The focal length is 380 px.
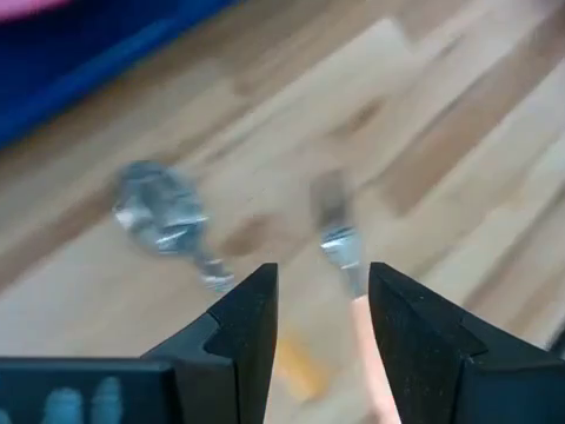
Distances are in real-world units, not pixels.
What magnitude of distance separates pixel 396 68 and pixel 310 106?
0.08 metres

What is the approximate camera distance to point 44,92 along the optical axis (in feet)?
0.68

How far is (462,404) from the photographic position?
0.06m

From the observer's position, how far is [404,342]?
3.16 inches

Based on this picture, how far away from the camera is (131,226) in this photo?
0.775ft

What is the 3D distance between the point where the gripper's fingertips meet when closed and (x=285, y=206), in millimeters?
161

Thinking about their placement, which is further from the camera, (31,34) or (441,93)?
(441,93)

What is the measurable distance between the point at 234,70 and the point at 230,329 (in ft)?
0.75

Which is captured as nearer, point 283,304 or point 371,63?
point 283,304

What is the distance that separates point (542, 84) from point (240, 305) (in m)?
0.40

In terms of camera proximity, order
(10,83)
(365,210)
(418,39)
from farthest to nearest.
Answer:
(418,39) > (365,210) > (10,83)

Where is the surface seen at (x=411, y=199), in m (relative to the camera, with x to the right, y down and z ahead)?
(0.103, -0.010, 0.300)

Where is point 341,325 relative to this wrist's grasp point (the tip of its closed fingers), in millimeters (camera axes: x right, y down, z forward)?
(30, 62, 166)

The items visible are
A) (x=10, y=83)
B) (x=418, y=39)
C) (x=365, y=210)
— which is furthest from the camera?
(x=418, y=39)

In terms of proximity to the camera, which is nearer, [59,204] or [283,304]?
[59,204]

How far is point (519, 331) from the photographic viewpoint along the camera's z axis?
1.071 ft

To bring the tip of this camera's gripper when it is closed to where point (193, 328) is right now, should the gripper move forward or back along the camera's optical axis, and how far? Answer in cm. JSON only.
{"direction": "back", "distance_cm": 4.1}

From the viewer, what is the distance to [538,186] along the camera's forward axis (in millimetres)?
343

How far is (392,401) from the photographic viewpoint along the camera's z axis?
0.925 feet

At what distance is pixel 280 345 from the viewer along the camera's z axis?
260 mm

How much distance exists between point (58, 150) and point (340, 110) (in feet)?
0.62

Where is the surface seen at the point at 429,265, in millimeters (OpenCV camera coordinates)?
(118, 43, 301)

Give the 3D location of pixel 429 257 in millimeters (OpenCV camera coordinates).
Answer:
(118, 36, 302)

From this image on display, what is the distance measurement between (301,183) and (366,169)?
0.05 metres

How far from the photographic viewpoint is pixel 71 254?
0.23 m

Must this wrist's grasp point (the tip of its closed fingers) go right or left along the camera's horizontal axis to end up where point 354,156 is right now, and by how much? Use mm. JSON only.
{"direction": "right", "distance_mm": 41}

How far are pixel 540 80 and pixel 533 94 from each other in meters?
0.02
